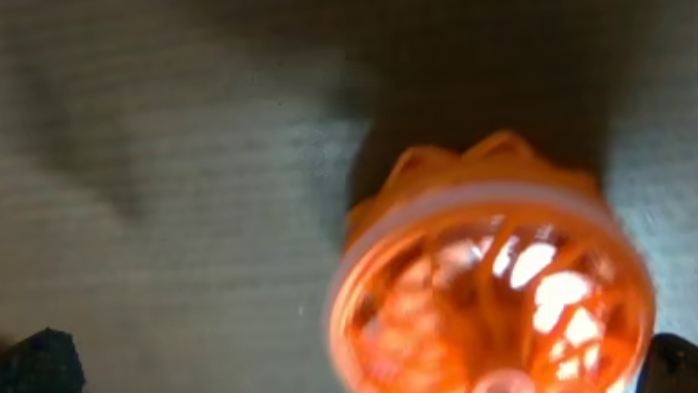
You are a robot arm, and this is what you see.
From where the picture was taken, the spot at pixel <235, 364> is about 0.136 metres away.
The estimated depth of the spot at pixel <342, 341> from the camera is 0.094 metres.
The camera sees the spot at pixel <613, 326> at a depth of 0.090 metres.
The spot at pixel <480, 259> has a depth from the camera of 0.085 metres.
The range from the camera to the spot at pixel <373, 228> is 0.090 metres.
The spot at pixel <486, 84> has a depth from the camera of 0.097 metres.
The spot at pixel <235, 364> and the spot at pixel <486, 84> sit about 0.084 metres from each other.
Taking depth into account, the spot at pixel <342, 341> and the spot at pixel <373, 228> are 0.019 metres apart.
